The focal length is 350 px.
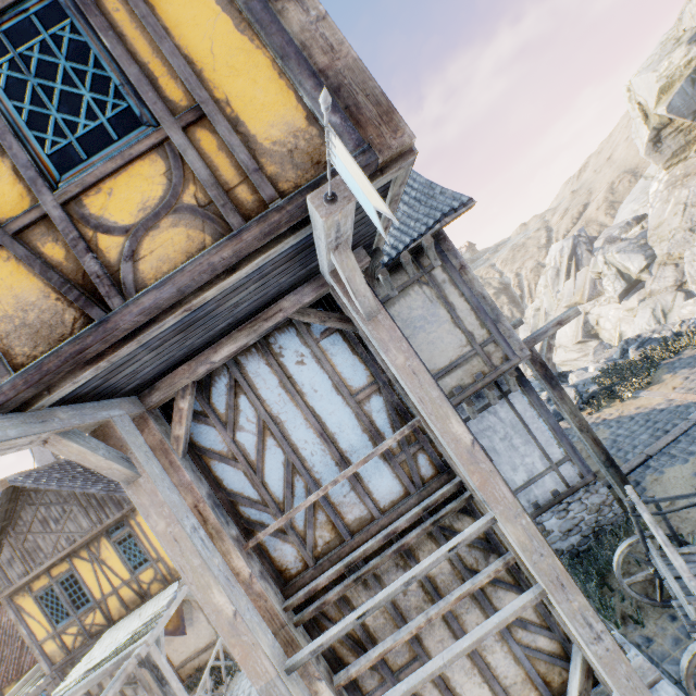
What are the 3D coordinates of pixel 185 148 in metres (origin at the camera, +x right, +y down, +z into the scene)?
(-1.16, -1.42, 2.48)

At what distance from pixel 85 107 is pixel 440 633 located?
6.25 m

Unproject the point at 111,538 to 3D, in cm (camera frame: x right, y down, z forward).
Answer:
(-799, 645, 1176)

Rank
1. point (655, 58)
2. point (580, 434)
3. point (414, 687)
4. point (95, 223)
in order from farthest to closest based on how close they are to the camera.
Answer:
1. point (655, 58)
2. point (580, 434)
3. point (414, 687)
4. point (95, 223)

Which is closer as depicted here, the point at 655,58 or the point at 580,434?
the point at 580,434

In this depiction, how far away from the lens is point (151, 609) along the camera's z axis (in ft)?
33.8

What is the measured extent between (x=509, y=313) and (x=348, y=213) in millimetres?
53268

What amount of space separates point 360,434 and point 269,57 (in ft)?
12.3

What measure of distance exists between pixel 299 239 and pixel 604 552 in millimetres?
7923

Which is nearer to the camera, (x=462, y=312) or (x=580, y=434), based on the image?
(x=462, y=312)

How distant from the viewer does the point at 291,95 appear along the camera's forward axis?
2.56m

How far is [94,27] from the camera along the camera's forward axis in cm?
255

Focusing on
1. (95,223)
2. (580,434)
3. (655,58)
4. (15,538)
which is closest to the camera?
(95,223)

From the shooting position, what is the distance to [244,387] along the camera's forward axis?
427 centimetres

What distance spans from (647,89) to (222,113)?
40921 millimetres

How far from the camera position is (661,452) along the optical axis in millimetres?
8070

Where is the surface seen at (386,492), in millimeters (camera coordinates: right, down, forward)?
(476, 1776, 4289)

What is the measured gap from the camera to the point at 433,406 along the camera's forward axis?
11.1 ft

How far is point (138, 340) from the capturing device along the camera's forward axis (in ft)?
8.48

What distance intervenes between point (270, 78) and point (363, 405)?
131 inches

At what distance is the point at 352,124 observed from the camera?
2.56 metres

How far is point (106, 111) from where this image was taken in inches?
99.2

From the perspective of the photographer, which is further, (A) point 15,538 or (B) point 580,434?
(A) point 15,538
